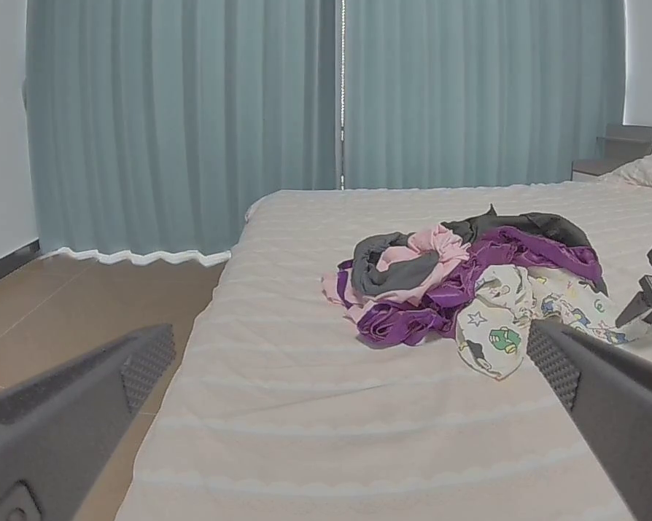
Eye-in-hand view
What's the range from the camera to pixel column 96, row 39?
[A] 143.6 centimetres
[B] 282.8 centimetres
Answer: [A]
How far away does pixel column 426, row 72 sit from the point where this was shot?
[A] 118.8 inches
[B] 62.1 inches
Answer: [B]
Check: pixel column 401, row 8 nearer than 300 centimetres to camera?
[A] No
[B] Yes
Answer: [B]
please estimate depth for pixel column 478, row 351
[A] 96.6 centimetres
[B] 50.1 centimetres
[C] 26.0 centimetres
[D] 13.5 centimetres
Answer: [B]
